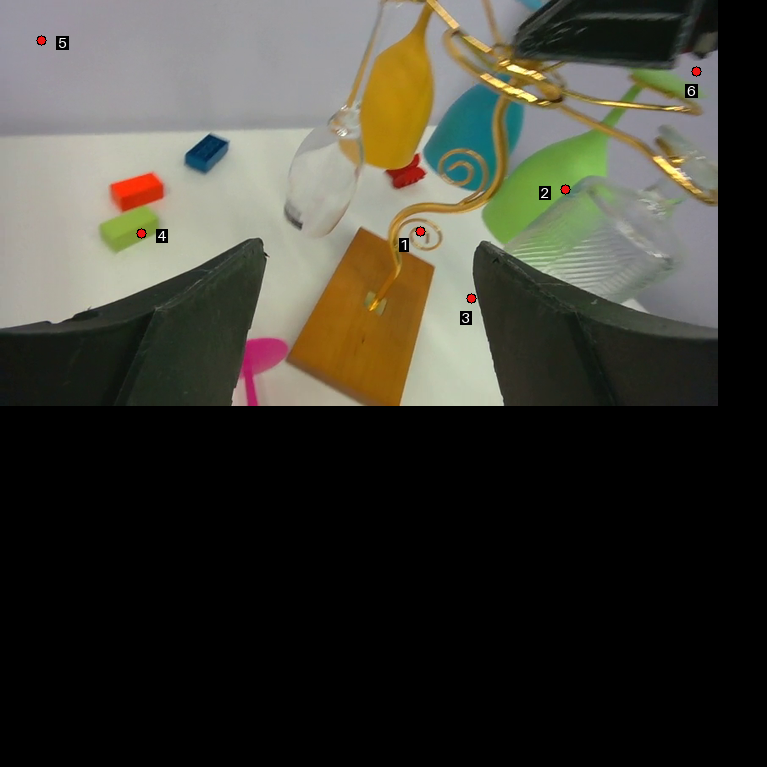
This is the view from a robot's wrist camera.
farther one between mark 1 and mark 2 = Mark 1
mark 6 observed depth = 61.5 cm
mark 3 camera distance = 52.2 cm
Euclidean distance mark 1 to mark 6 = 54.7 cm
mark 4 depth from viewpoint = 40.0 cm
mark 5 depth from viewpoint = 40.5 cm
